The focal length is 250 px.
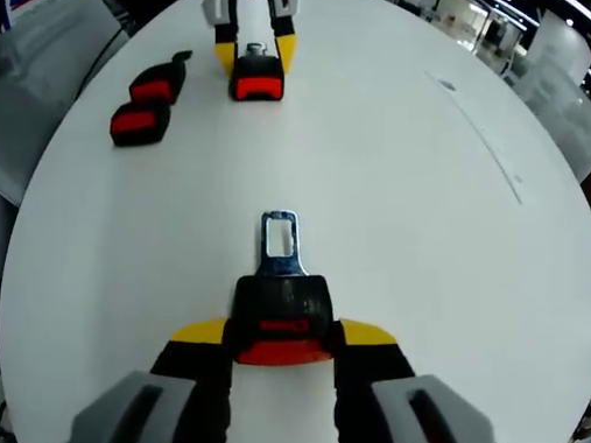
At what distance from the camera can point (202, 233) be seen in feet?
0.497

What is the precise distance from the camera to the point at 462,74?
0.423 metres

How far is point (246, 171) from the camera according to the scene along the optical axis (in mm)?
180

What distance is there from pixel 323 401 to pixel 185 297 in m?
0.101

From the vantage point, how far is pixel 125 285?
0.126 m

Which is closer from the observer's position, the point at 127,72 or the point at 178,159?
the point at 178,159

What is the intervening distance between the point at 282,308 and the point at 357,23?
656 mm

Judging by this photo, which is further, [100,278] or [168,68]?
[168,68]

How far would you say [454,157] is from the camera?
23.0 cm

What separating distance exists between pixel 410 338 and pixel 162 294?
15.9cm

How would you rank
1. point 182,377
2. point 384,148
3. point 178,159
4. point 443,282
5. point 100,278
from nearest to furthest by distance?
point 182,377, point 100,278, point 443,282, point 178,159, point 384,148

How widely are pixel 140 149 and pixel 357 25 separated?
1.891 ft

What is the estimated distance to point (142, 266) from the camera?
134 millimetres

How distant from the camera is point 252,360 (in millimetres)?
103

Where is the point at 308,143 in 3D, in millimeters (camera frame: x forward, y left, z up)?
(203, -12, 66)

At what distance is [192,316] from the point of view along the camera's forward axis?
12.6 cm

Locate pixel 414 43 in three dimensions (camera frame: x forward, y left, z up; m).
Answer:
(0.457, -0.320, 0.449)

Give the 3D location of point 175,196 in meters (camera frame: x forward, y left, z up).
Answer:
(0.161, 0.086, 0.018)

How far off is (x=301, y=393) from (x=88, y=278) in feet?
0.514

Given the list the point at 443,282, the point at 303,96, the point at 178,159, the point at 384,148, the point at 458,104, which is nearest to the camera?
the point at 443,282

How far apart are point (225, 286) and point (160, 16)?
71.9 cm

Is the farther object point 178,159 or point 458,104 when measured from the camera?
point 458,104

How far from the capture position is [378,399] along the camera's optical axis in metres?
0.053
